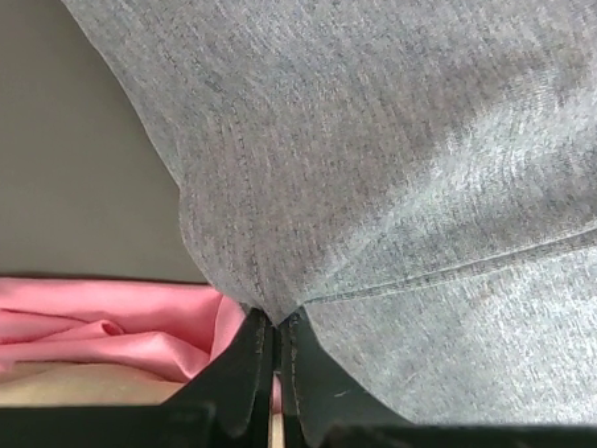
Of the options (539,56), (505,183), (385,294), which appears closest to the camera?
(539,56)

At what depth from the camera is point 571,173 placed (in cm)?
16.2

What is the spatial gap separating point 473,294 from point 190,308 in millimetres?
116

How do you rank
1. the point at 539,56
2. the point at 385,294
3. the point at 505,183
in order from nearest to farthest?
1. the point at 539,56
2. the point at 505,183
3. the point at 385,294

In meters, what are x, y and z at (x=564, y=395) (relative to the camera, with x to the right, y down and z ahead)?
(0.117, 0.076, 0.228)

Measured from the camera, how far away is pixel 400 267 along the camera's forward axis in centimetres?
18.5

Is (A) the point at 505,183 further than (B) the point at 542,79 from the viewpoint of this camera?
Yes

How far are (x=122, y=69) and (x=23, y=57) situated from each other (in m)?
0.04

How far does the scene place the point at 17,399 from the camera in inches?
8.08

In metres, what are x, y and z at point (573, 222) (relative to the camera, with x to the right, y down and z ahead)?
(0.090, 0.000, 0.171)

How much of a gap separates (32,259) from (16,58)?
0.10m

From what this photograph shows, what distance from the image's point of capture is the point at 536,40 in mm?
137

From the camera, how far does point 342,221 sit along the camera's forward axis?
156 mm

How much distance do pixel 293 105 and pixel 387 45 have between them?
0.03 m

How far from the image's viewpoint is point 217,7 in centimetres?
14.3

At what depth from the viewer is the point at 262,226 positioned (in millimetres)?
154

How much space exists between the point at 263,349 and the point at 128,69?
0.328ft

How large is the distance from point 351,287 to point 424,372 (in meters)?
0.07

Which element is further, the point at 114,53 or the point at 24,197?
the point at 24,197

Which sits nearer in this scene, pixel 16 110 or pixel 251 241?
pixel 251 241

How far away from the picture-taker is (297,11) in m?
0.14

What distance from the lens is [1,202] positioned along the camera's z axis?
0.674ft

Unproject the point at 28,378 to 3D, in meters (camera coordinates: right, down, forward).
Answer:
(-0.114, 0.065, 0.209)
